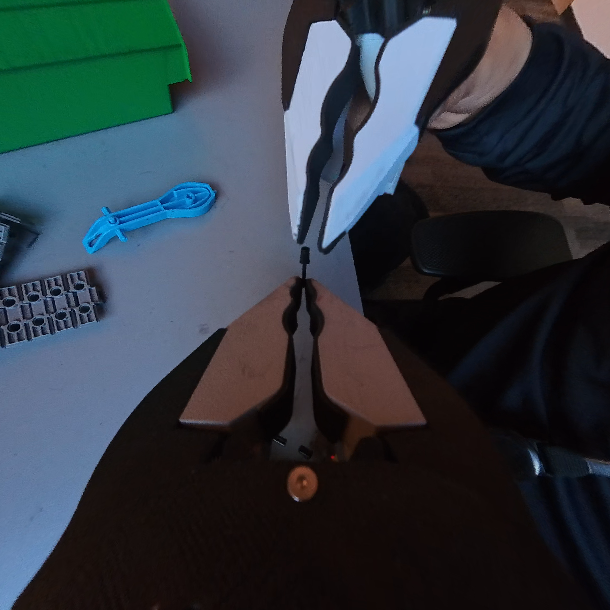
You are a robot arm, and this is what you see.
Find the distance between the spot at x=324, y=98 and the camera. about 0.121 metres
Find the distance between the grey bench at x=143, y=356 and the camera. about 0.170 metres
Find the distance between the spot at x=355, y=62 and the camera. about 0.120 metres
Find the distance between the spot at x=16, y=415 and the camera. about 0.149 metres
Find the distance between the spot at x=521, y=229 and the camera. about 0.331 metres
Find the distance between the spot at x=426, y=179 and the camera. about 1.201 metres
